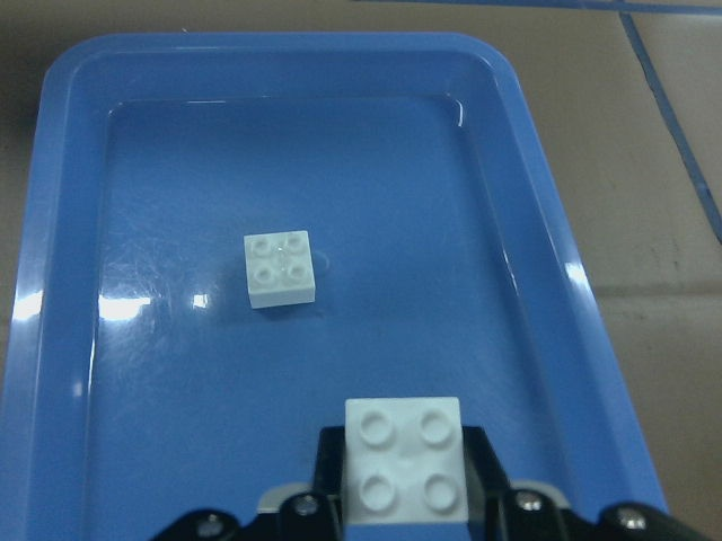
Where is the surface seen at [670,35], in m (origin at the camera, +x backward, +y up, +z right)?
(-0.399, 0.180, 0.235)

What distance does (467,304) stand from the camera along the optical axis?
0.281m

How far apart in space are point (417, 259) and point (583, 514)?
0.146 meters

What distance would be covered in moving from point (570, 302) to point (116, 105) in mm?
275

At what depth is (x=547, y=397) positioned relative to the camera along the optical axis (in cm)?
26.1

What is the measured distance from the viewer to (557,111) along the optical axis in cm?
35.2

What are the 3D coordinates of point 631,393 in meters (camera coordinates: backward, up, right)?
(-0.272, -0.064, 0.139)

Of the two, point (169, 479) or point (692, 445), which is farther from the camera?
point (692, 445)

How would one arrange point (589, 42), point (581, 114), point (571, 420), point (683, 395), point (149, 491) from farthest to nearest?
point (589, 42) > point (581, 114) > point (683, 395) > point (571, 420) > point (149, 491)

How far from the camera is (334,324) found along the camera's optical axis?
26.7cm

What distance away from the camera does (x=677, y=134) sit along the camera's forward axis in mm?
355

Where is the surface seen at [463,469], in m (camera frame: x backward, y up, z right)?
(-0.143, -0.054, 0.027)

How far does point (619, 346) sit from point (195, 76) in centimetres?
28.4

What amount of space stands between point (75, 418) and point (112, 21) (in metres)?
0.257

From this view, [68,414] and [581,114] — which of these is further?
[581,114]

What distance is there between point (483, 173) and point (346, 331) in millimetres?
132

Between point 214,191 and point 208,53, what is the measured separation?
0.260 feet

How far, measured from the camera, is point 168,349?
252mm

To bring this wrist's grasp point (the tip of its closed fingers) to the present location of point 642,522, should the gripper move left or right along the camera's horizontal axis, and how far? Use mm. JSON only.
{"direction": "right", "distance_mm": 43}

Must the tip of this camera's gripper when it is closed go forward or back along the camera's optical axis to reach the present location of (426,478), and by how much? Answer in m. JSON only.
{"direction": "back", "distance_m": 0.021}

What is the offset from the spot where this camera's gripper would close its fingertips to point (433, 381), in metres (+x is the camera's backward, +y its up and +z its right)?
(-0.101, 0.002, 0.023)

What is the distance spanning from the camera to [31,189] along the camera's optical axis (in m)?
0.249

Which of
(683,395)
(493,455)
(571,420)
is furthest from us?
(683,395)

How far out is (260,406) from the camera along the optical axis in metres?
0.246

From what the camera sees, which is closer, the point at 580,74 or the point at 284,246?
the point at 284,246

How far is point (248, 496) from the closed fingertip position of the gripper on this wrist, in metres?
0.101

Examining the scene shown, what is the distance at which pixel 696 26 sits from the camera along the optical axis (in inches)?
16.02
